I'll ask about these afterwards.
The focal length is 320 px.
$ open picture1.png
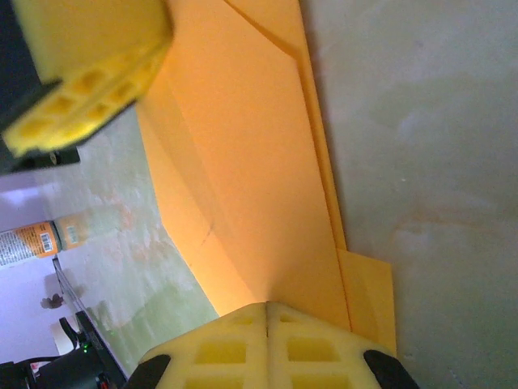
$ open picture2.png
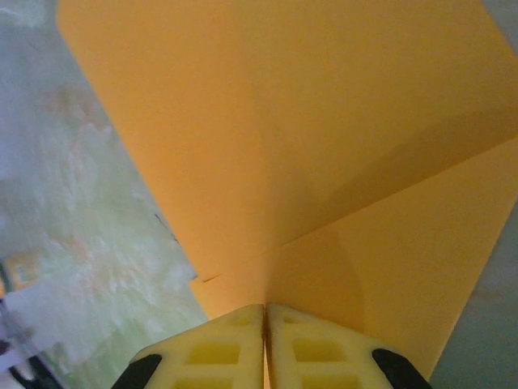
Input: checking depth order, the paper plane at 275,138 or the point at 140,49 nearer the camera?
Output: paper plane at 275,138
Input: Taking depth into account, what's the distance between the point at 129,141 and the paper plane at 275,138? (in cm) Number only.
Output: 6.9
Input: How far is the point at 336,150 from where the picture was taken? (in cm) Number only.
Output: 6.7
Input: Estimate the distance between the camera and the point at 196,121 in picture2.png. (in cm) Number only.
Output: 9.2
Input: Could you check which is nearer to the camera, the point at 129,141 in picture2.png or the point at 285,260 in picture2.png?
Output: point at 285,260 in picture2.png
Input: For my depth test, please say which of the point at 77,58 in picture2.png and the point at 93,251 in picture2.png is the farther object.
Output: point at 93,251 in picture2.png
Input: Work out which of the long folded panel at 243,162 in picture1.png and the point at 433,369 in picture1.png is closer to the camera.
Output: point at 433,369 in picture1.png
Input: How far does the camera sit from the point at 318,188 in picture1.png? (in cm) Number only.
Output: 7.0
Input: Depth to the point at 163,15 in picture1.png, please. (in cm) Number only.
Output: 9.4
